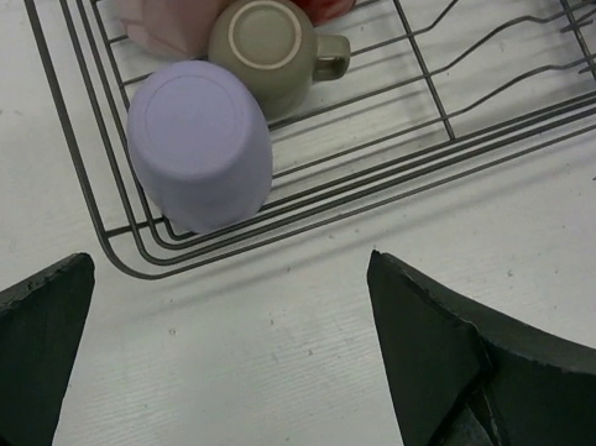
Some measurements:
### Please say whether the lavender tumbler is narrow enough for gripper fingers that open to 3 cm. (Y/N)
N

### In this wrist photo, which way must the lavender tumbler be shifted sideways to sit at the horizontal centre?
right

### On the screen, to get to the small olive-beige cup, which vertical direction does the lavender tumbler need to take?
up

